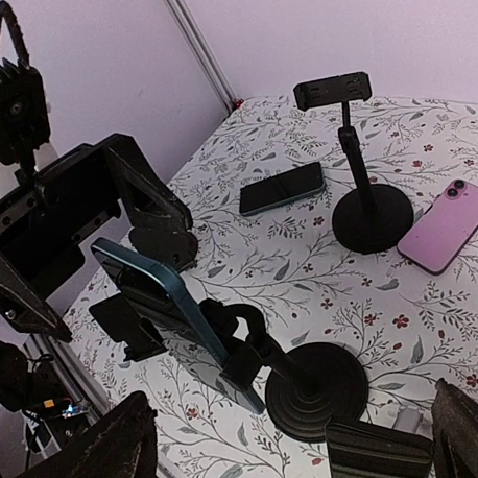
my fingertips and the phone stand at column 313, row 390: how far apart? Use millimeters.
272 millimetres.

